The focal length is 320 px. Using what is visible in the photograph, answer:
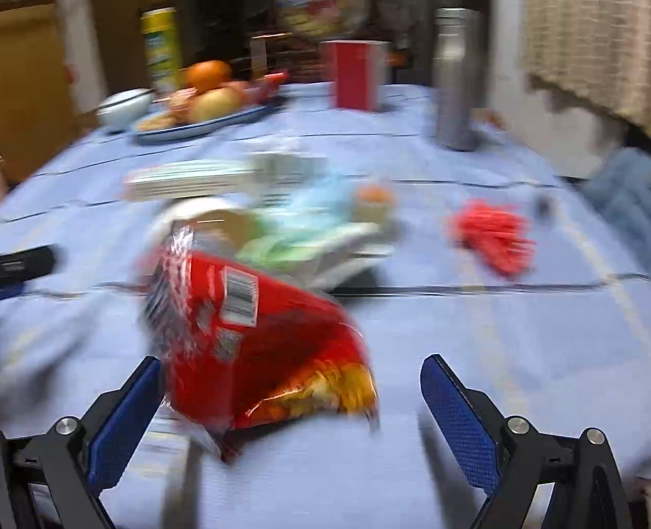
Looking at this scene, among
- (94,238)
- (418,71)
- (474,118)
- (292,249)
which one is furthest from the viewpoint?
(418,71)

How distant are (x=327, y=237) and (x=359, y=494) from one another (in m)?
0.142

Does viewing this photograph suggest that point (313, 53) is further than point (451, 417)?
Yes

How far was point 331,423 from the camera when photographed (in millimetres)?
139

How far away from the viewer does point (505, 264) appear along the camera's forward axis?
22.5cm

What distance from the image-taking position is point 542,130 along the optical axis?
1133mm

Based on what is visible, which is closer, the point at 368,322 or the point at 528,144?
the point at 368,322

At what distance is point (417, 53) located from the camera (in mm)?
1990

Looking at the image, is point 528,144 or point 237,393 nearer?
point 237,393

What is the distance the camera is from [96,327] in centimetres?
17.8

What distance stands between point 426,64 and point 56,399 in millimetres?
2446

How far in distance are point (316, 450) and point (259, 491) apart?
33 mm

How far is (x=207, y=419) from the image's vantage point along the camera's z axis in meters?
0.105

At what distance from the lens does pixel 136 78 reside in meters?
1.504

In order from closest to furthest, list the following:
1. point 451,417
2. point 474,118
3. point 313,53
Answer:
point 451,417 → point 474,118 → point 313,53

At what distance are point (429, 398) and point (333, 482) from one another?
0.058m

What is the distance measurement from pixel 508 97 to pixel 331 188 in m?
1.715

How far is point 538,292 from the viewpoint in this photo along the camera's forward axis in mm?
212

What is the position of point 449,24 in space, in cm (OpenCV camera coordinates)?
(18.1, -33.0, 32.2)

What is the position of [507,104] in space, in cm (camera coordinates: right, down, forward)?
(101.1, -85.9, 136.2)

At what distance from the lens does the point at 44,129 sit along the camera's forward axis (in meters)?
1.220

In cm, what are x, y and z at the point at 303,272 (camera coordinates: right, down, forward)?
(-1.3, 0.4, 18.2)

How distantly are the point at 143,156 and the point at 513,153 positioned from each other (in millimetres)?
604
